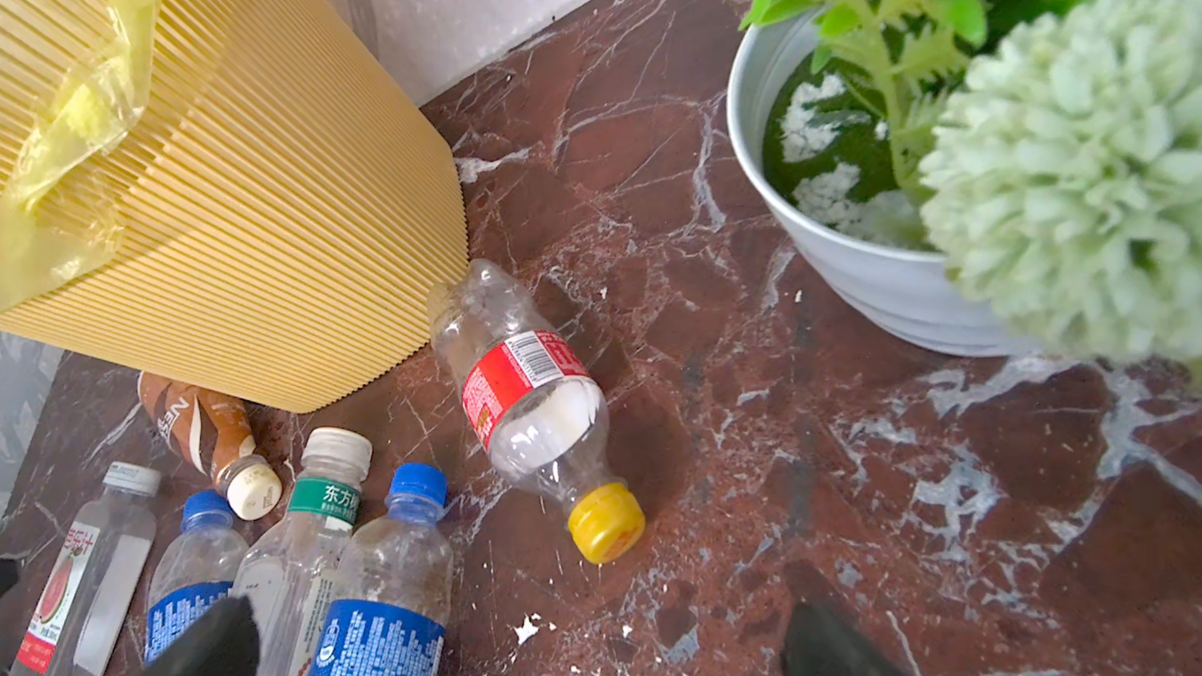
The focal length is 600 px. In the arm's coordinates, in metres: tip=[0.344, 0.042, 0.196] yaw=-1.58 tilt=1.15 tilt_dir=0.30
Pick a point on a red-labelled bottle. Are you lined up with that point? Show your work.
Red-labelled bottle: at (532, 403)
Where the gripper would land if lowered vertically: (786, 671)
Error right in the image ≈ -0.071 m
Error up in the image ≈ 0.096 m
Image right, in the arm's axes = (cos(yaw), sin(yaw)) = (cos(-1.58), sin(-1.58)) = (-0.009, -1.000)
Image up, in the arm's axes = (-sin(yaw), cos(yaw)) = (1.000, -0.009)
Move = error right × image right + error up × image up = -0.071 × (-0.009, -1.000) + 0.096 × (1.000, -0.009) = (0.097, 0.070) m
Target = tip + move = (0.344, 0.042) + (0.097, 0.070) = (0.441, 0.112) m
Distance to move = √(0.097² + 0.070²) = 0.120 m
Lined up (within 0.02 m)? 0.120 ≥ 0.02, so no
